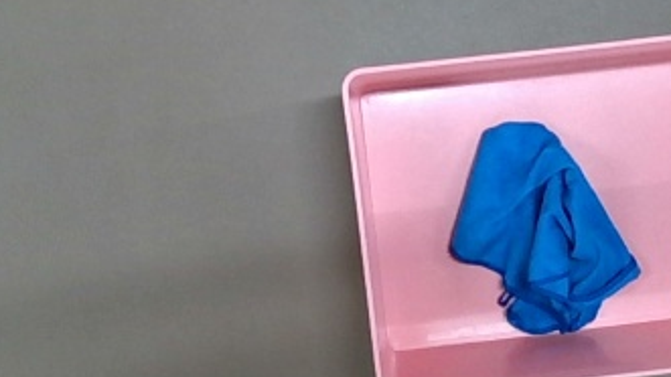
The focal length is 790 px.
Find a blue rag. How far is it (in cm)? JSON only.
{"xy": [540, 228], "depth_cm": 60.0}
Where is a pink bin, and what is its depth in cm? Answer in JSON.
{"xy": [580, 371], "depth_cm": 57.8}
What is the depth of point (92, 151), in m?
0.63
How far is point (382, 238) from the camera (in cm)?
64.7
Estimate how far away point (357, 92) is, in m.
0.60
